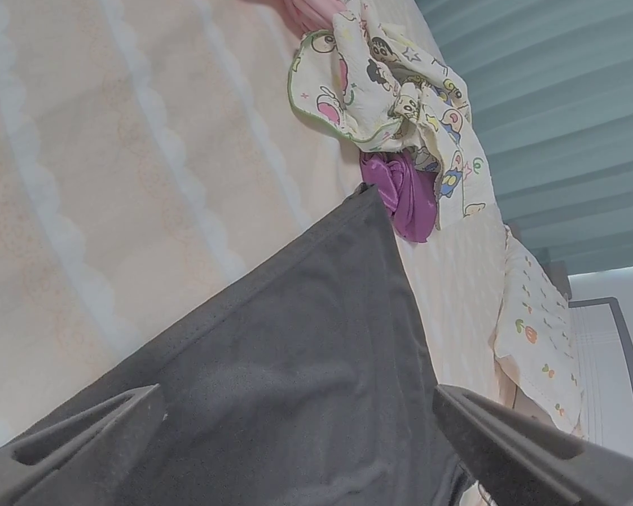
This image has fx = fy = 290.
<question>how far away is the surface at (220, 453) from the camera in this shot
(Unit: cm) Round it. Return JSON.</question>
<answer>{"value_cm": 14}</answer>
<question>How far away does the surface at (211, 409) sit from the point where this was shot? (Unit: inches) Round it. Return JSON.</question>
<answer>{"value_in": 6}</answer>
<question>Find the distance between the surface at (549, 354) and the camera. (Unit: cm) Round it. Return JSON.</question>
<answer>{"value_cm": 65}</answer>
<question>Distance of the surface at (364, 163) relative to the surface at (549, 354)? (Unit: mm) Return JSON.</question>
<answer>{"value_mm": 768}</answer>
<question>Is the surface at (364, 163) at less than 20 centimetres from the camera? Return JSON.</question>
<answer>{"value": false}</answer>
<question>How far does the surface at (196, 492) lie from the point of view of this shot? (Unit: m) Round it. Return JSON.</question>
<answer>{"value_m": 0.13}</answer>
